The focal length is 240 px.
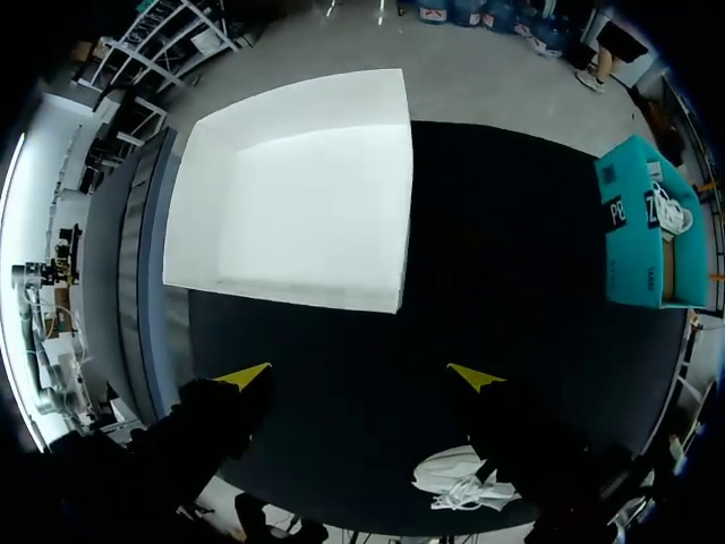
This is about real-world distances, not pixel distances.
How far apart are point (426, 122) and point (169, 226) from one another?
480 millimetres

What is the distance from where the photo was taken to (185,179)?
0.32 metres

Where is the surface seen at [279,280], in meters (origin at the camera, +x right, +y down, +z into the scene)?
(-0.143, 0.004, 0.404)

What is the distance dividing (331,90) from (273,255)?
11.66 inches

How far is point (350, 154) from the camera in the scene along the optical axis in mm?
375

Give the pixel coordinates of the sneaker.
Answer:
[465, 482]

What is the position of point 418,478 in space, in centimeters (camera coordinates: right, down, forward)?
(10.1, 34.8, 29.7)

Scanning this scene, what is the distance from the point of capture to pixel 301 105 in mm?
311

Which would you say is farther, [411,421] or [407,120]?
[411,421]

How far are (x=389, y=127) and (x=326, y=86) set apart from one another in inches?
5.41

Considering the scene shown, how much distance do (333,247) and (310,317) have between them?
12.3 cm

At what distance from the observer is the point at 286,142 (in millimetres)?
403

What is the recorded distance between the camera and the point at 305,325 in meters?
0.40

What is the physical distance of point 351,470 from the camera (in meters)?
0.38

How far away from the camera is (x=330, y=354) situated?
0.39 m

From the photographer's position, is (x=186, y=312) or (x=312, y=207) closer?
(x=312, y=207)

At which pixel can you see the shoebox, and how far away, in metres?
(295, 205), 0.398 metres

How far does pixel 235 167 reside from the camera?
43.3cm

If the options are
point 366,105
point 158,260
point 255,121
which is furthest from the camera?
point 158,260
